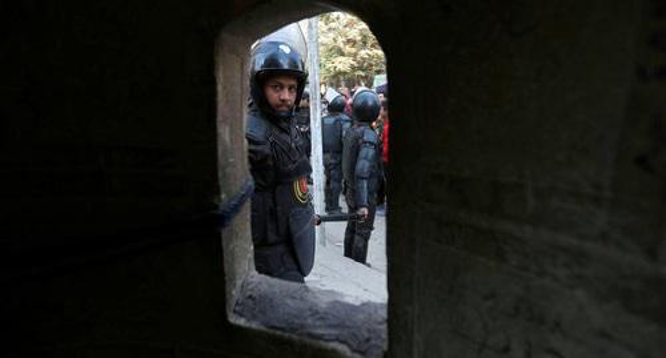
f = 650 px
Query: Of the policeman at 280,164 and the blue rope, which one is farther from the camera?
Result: the policeman
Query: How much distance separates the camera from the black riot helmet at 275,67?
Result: 3.00 meters
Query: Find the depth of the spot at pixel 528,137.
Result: 1.67 meters
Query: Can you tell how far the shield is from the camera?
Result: 2.97 meters
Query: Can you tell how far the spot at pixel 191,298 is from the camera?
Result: 2.27 meters
